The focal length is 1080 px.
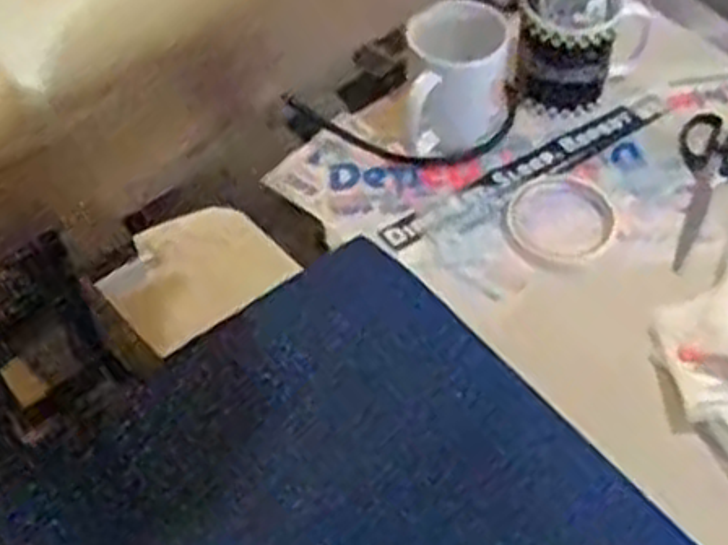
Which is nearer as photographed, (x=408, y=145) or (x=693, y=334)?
(x=693, y=334)

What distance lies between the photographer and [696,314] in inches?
30.70

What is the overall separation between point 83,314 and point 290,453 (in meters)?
0.163

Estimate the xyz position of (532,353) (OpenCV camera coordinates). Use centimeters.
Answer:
(12.3, 6.0, 78.5)

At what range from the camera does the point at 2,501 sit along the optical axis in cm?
68.5

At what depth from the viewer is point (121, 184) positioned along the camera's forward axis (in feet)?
2.705

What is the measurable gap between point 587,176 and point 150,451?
410mm

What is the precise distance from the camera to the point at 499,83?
0.883 m

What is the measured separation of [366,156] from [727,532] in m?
0.403

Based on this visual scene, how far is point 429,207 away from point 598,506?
317mm

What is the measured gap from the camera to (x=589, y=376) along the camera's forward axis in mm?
767

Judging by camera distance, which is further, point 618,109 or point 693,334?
point 618,109

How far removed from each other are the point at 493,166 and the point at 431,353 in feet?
0.891

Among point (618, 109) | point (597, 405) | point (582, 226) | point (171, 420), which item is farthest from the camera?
point (618, 109)

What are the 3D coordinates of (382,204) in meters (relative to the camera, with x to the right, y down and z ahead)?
(0.015, -0.054, 0.865)

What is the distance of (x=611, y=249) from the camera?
0.828 m

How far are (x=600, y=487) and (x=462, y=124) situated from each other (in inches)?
14.50

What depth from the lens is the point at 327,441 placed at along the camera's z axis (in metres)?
0.670

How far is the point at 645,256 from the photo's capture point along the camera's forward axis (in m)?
0.827

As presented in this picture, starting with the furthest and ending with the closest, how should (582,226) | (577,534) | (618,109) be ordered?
(618,109)
(582,226)
(577,534)

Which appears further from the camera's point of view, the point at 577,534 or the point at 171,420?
the point at 171,420

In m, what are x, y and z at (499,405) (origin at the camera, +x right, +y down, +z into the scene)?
(0.081, 0.079, 0.636)

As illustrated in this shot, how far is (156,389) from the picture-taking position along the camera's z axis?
698 mm
